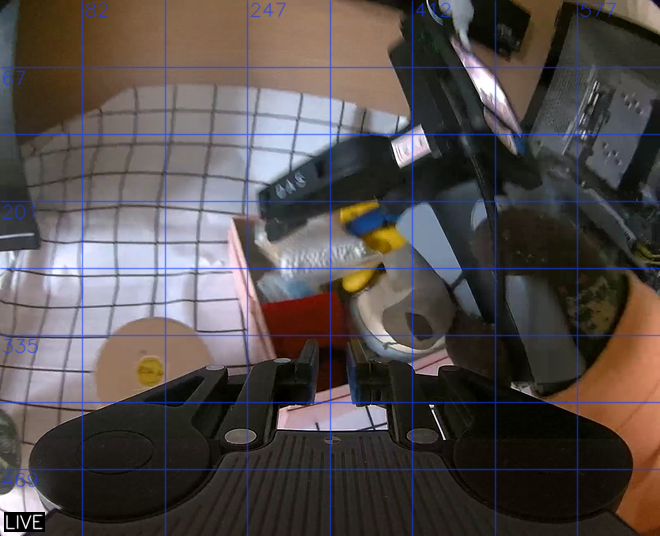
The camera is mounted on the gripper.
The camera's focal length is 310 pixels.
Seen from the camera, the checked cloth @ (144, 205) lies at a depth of 29 centimetres.
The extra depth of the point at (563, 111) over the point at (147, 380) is 10 centimetres.
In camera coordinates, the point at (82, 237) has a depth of 26 centimetres.
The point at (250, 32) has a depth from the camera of 24 centimetres.
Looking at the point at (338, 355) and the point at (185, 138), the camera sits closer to the point at (338, 355).
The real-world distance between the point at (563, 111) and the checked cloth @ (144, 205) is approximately 49 centimetres.
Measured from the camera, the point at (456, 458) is 5 centimetres away.
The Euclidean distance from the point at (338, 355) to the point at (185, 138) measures 29 centimetres.
